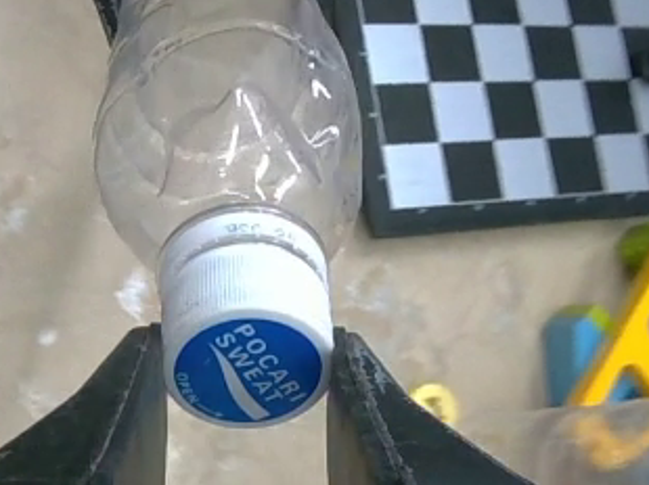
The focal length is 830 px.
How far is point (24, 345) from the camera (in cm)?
39.6
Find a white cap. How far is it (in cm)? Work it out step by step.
Pixel: (248, 320)
Edge pixels: (239, 209), (254, 424)
Size in the image = √((254 − 239)² + (424 − 209)²) = 216 px
Actual size ≈ 3.8 cm
Depth = focal length × actual size ÷ size in the image = 830 × 3.8 ÷ 216 = 14.6 cm
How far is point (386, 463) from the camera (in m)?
0.09
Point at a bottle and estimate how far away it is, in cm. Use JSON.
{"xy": [229, 132], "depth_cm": 16.5}
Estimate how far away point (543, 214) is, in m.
0.47
